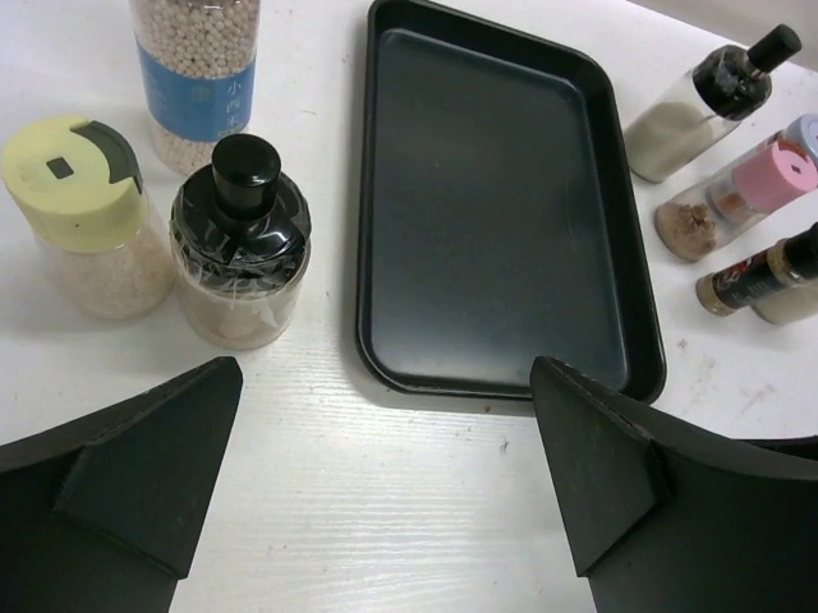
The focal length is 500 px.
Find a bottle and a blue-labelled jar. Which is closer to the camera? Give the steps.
Bottle: at (717, 95), depth: about 38.8 cm
Blue-labelled jar: at (194, 44), depth: about 23.0 cm
Depths: 23.0 < 38.8
Closer: blue-labelled jar
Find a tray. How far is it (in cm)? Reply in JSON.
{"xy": [501, 254], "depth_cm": 38.7}
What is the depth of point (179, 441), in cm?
11.2
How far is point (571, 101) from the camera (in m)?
0.481
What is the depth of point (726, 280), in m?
0.423
